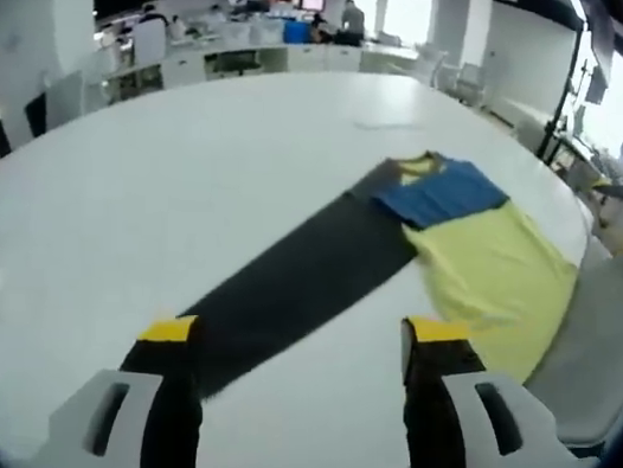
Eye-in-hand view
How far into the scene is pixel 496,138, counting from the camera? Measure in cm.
68.6 centimetres.
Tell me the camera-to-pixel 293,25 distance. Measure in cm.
178.1 centimetres.
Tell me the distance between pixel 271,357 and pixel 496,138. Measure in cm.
97.3 centimetres.
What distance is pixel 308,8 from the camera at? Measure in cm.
346.6 centimetres.
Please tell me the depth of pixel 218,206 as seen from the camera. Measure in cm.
34.5 centimetres.
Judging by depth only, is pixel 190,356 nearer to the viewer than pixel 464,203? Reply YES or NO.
YES.
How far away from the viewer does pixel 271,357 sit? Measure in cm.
21.6 centimetres.
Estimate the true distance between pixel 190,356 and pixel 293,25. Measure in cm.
264.5 centimetres.
